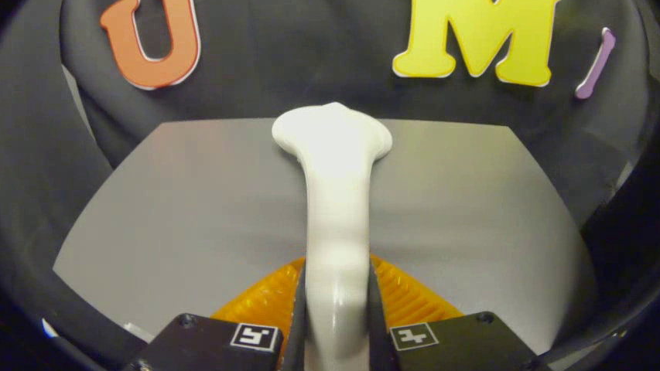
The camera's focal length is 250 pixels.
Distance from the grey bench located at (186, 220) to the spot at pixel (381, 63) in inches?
approx. 15.9 inches
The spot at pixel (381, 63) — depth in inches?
approx. 15.1 inches
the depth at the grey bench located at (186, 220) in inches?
approx. 7.1 inches
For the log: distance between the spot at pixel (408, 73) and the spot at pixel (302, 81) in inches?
approx. 7.8 inches
